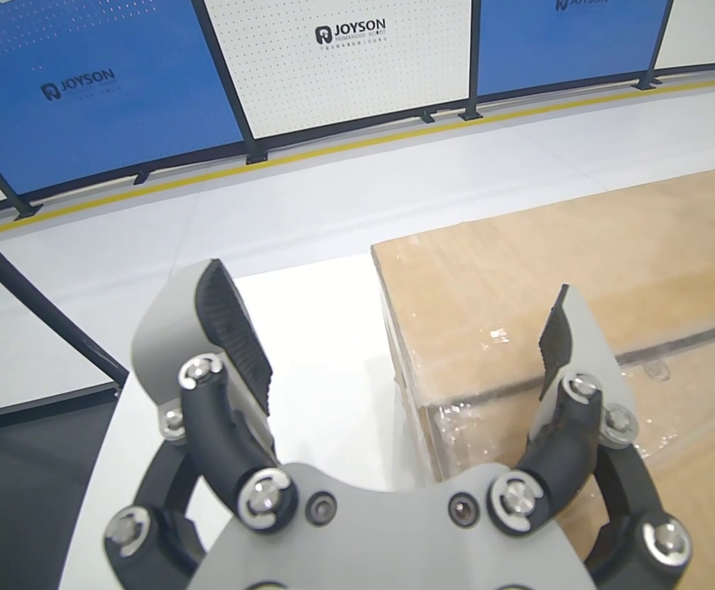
How far is point column 59, row 254 from me, looking through this camera? A rough figure will do. Answer: It's about 1.7 metres away.
How far is point column 74, row 111 from me, looking through this camera? A rough figure will do. Answer: It's about 1.8 metres away.
How far is point column 43, row 195 from me, looking through this camera? A rough figure will do. Answer: It's about 2.1 metres away.
How far is point column 696, row 58 from me, looking through this camera? A rough figure will do. Answer: It's about 2.0 metres away.
How far is point column 339, row 153 from me, looking through this camera? A rough figure will do. Answer: It's about 2.1 metres away.
How far is point column 331, row 37 from me, looking through this camera? A rough figure will do. Answer: It's about 1.8 metres away.
Can you estimate how far point column 466, row 443 is from point column 74, row 111? A rough figure will do. Answer: roughly 2.5 metres
